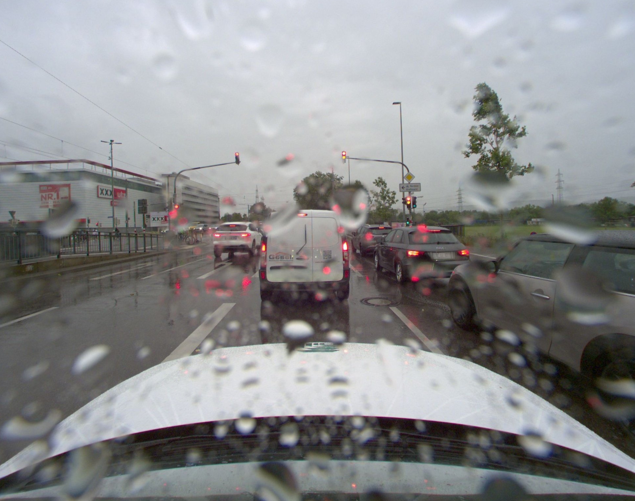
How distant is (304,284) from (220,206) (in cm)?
965

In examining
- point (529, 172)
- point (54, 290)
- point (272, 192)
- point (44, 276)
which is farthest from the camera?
point (529, 172)

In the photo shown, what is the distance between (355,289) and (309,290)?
84 cm

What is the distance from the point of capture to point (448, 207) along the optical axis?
22432 mm

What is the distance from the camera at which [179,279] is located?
23.0m

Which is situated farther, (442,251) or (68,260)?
(68,260)

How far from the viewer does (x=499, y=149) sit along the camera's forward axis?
16532mm

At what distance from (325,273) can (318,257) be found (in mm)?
330

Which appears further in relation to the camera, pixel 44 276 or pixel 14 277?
pixel 44 276

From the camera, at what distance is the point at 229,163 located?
22.4 m

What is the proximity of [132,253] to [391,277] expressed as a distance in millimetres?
12580

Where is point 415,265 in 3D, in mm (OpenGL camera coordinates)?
(2223, -317, -7412)

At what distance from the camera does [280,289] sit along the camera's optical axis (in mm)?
5859

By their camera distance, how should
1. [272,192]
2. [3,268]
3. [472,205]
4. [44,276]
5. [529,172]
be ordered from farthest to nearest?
[472,205]
[529,172]
[44,276]
[3,268]
[272,192]

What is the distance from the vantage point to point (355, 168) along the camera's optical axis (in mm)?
23311

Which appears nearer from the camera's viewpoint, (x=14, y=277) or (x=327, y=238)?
(x=327, y=238)

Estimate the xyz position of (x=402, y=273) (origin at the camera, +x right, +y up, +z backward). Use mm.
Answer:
(1962, -496, -7486)

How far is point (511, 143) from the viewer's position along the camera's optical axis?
1710cm

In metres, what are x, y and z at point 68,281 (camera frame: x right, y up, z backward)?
(-8.52, -1.04, -10.78)

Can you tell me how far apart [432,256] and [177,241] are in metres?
20.3

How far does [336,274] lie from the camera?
5950mm

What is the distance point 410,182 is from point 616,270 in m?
21.0

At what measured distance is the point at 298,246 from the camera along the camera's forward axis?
588cm
